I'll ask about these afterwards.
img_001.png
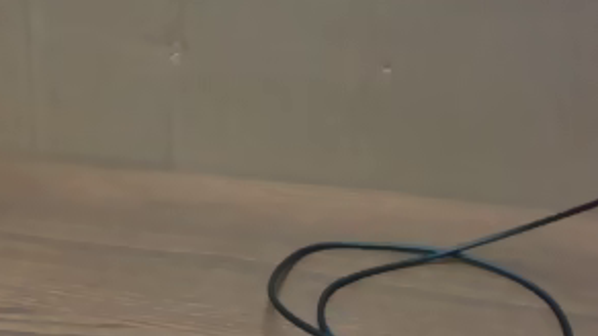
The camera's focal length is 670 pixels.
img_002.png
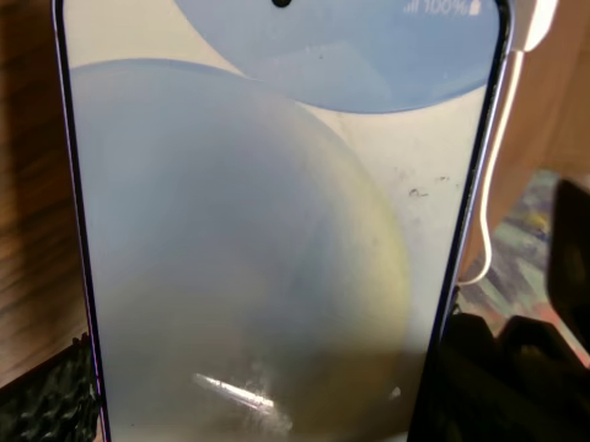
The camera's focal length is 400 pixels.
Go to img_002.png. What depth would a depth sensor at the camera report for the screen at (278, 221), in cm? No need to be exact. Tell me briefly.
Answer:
The depth is 7cm.
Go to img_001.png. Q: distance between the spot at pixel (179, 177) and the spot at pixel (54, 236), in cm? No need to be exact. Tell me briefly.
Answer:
I'd say 15cm.
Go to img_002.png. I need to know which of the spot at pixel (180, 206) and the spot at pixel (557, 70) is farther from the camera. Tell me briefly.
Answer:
The spot at pixel (557, 70) is farther.
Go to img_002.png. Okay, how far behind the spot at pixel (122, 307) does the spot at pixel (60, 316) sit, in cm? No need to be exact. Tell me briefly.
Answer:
About 4cm.
